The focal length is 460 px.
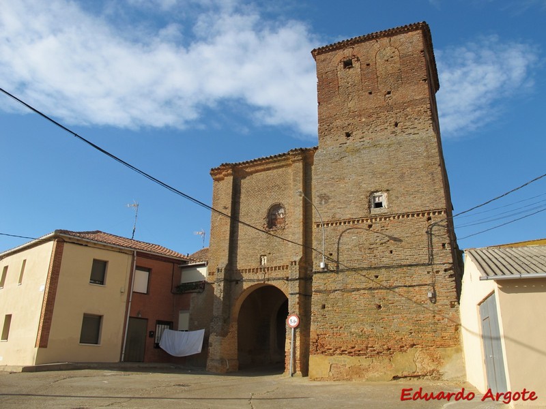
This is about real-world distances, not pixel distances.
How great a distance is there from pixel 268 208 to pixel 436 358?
31.0 feet

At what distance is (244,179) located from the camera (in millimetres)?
21672

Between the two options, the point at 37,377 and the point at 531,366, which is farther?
the point at 37,377

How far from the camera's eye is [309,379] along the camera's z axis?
1549 centimetres

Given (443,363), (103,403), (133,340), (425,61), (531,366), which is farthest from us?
(133,340)

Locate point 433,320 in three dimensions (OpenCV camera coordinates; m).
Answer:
(5.08, 3.68, 14.41)

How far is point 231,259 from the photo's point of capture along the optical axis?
20453mm

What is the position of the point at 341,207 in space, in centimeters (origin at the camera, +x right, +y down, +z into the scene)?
(257, 12, 1711)

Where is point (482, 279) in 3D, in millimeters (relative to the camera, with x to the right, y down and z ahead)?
(3949, 1406, 8586)

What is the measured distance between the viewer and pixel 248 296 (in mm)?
20766

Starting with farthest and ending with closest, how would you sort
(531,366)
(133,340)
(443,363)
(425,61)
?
(133,340) > (425,61) > (443,363) > (531,366)

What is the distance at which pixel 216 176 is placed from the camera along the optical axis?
73.3 ft

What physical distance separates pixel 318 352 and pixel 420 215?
5.84 m

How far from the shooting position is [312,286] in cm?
1661

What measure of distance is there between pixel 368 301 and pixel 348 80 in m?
9.12

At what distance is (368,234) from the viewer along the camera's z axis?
16.3 m

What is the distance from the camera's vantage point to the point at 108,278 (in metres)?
20.5

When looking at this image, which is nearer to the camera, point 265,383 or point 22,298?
point 265,383

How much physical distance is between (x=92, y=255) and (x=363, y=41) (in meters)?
14.9

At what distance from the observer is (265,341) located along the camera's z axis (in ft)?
72.3

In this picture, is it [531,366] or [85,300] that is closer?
[531,366]

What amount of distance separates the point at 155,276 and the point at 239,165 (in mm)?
6904

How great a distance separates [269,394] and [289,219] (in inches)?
351
